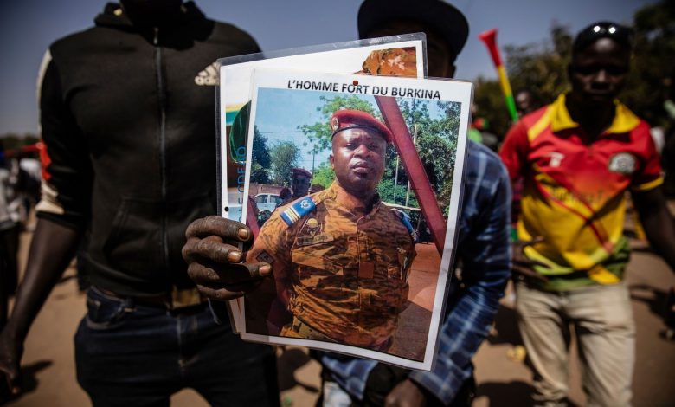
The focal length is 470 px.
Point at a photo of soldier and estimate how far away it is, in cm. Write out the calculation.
Pixel: (347, 222)
Edges: (350, 95), (350, 350)
Span in the image = 350 - 95 = 255 px
Physical span ≈ 31.6 cm
Depth = focal length × physical span / span in the image = 470 × 31.6 / 255 = 58.2 cm
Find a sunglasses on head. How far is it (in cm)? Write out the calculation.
Pixel: (603, 33)
Edges: (575, 38), (632, 32)
Span in the image = √((632 - 575)² + (38 - 32)²) = 57 px
Physical span ≈ 15.2 cm
Depth = focal length × physical span / span in the image = 470 × 15.2 / 57 = 125.3 cm
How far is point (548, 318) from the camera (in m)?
1.329
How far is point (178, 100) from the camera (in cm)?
82.9
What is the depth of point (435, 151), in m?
0.565
